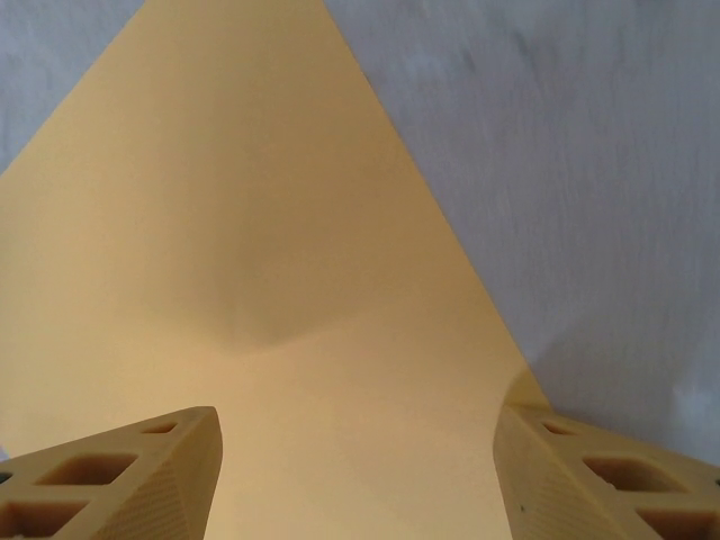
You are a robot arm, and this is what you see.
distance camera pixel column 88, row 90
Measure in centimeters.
10.3cm

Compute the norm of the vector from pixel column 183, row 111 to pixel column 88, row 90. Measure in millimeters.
28mm

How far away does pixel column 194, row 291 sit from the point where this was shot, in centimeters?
11.2cm

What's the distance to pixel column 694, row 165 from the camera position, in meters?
0.067m

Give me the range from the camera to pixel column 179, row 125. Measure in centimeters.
9.7cm

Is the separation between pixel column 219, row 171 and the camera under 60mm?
no

